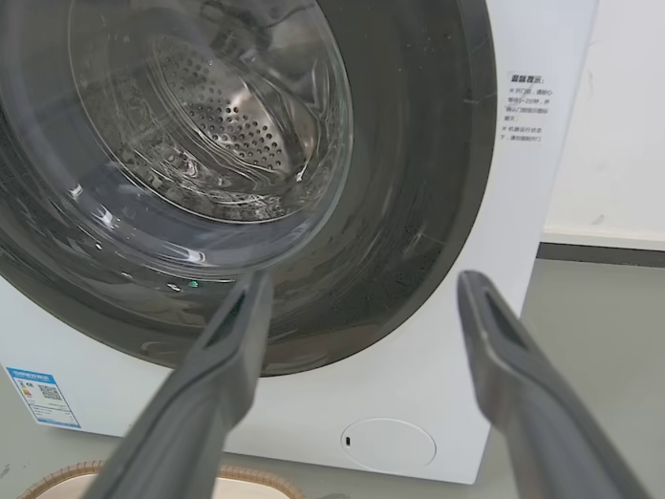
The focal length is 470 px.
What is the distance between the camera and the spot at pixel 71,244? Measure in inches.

about 17.8in

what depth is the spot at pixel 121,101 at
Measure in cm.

about 44.0cm

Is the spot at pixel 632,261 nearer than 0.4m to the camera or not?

no

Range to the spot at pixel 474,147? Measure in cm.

about 29.8cm

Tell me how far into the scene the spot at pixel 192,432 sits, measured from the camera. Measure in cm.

about 7.4cm

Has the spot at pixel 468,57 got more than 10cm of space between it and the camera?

yes

